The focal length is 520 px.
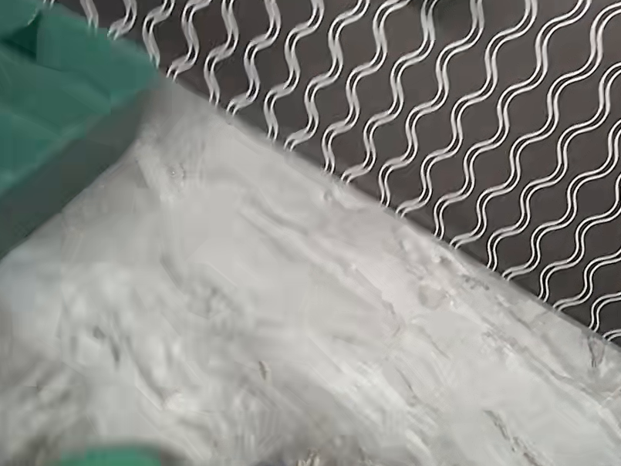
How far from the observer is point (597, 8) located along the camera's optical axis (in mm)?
457

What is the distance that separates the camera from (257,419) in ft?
1.39

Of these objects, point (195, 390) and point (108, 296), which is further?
point (108, 296)

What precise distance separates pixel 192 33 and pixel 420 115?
0.939 feet

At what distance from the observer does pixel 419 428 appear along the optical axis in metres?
0.45

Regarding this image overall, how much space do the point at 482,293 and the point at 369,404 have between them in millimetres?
211

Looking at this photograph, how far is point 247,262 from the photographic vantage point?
52.1cm

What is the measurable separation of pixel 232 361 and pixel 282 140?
1.038 feet

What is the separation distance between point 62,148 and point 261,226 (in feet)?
0.59

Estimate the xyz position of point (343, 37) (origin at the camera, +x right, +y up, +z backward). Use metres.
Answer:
(0.040, 0.209, -0.591)

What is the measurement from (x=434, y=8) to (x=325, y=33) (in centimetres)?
13.1

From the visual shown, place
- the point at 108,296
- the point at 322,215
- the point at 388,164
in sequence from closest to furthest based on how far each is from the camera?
the point at 108,296 < the point at 322,215 < the point at 388,164

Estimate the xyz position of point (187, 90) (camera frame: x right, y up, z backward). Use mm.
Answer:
(-134, 159, -666)

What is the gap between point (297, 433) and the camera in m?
0.42

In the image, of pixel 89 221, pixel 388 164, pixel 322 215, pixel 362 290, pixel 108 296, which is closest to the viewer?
pixel 108 296

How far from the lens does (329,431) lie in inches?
17.01

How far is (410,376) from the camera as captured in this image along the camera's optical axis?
485 mm

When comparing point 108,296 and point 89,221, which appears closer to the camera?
point 108,296

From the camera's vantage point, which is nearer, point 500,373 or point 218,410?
point 218,410

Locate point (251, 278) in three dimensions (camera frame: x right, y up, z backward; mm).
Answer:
(-47, -37, -509)

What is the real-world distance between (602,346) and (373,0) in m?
0.47

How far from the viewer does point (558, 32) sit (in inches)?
19.09

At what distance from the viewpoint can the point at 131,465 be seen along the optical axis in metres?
0.39
